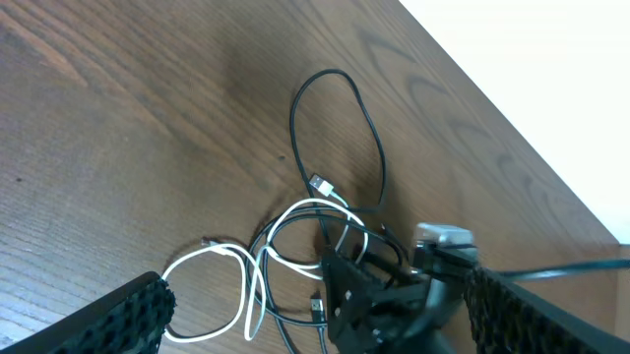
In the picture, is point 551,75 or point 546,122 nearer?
point 551,75

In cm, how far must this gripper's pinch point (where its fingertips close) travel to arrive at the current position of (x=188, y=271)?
22.3

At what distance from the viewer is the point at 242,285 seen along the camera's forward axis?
0.30 meters

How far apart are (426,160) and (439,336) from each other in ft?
0.91

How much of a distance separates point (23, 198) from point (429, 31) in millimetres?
526

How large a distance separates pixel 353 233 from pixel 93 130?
0.28 m

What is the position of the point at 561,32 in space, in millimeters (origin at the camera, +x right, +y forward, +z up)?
(324, 421, 192)

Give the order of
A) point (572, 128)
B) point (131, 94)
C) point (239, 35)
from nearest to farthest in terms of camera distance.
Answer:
point (131, 94) → point (239, 35) → point (572, 128)

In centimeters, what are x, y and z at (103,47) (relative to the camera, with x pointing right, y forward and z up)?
(-17.9, 26.4, 10.8)

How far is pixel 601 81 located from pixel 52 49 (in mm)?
655

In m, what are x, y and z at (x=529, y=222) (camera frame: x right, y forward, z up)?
(0.391, 0.587, -0.084)

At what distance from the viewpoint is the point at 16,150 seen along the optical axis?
0.752ft

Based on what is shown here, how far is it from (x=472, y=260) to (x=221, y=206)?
0.707ft

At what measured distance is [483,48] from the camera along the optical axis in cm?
48.4

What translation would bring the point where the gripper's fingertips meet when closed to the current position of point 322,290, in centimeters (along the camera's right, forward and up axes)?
(0.6, 25.2, -9.0)

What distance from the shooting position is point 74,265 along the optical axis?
0.24m

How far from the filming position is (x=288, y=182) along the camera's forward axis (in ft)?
1.12

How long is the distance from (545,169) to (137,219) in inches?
28.43

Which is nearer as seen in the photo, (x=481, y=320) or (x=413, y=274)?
(x=481, y=320)

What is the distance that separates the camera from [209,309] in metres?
0.29

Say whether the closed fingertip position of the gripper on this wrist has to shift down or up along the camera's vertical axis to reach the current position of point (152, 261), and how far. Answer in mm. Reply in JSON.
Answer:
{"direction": "down", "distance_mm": 37}

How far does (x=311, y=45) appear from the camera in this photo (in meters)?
0.37

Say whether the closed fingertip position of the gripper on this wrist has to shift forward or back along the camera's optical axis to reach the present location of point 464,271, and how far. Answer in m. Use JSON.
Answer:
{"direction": "forward", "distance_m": 0.124}

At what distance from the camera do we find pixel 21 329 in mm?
221

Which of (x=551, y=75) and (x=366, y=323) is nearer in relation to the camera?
(x=366, y=323)

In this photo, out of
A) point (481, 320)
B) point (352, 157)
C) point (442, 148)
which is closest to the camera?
point (481, 320)

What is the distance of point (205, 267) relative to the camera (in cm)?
28.8
